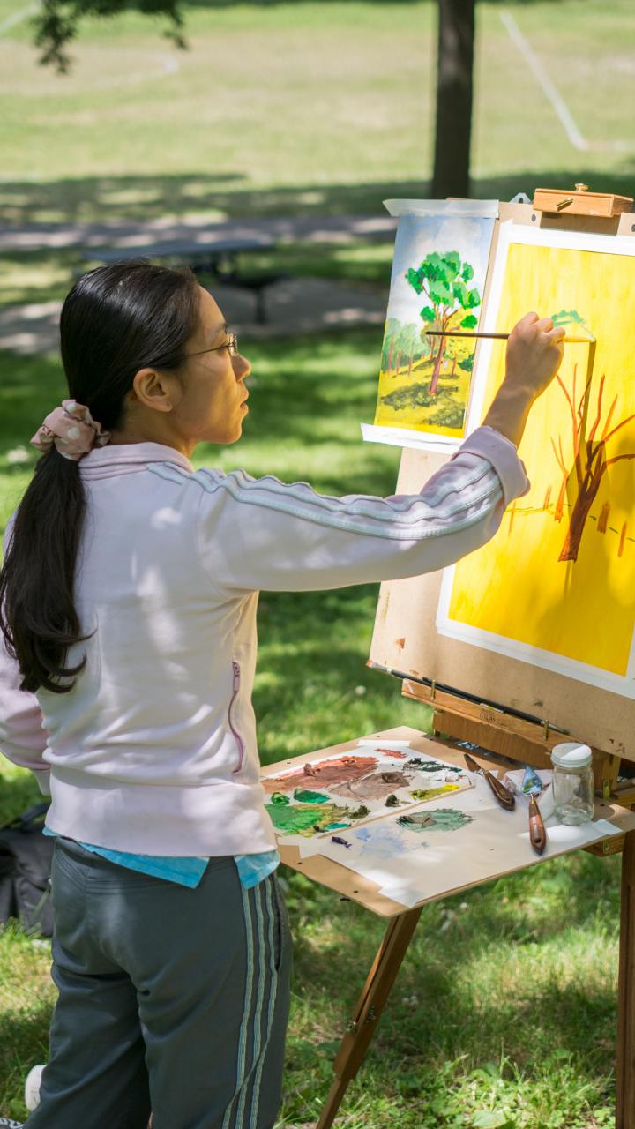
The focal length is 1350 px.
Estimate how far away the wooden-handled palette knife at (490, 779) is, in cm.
229.9
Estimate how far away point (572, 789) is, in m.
2.19
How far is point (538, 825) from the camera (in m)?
2.12
